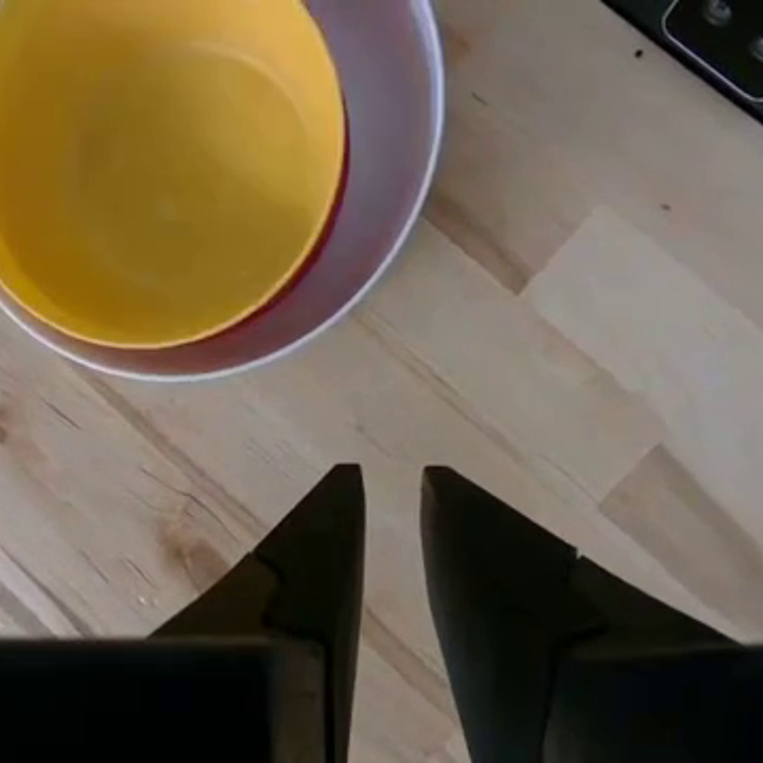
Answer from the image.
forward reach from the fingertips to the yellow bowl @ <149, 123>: 0.155 m
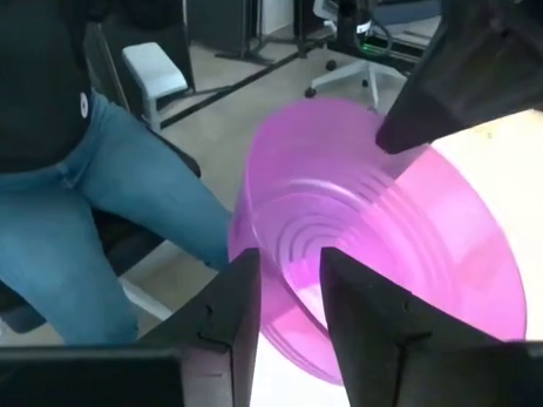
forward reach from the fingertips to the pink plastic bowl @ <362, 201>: 0.083 m
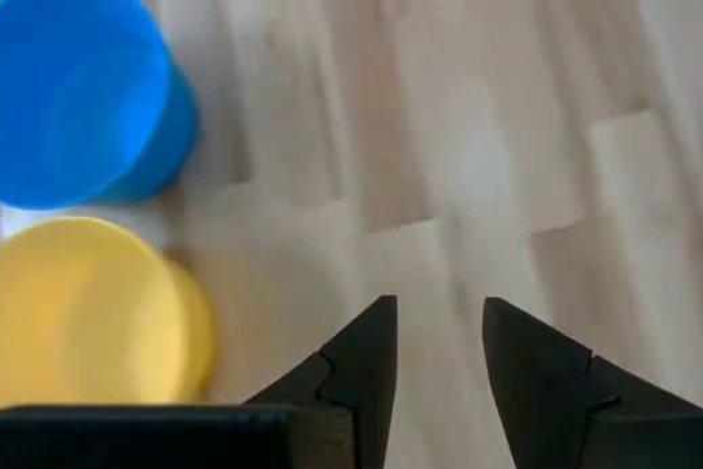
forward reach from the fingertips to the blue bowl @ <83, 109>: 0.174 m
